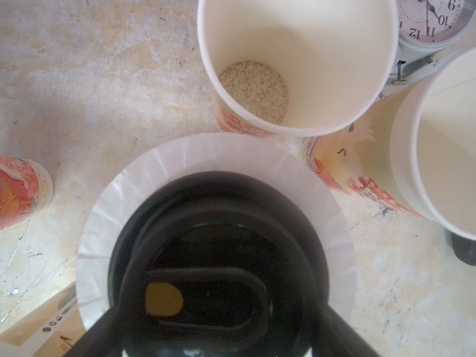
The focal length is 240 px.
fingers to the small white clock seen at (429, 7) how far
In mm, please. About 330 millimetres.
